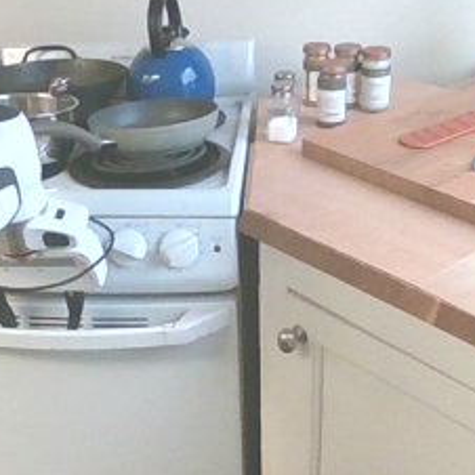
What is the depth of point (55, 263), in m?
1.029
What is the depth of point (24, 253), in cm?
101.4
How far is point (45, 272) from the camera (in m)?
1.038
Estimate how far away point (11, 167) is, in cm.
92.3
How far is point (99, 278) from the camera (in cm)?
102.7
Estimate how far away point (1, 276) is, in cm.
105.6
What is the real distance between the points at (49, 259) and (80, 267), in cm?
4.1
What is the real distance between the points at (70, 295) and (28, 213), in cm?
14.4
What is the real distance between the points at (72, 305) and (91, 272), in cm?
7.6
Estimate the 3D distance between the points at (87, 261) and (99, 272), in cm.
2.8
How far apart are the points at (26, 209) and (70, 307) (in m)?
0.170
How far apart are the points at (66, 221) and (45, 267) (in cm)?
7.7
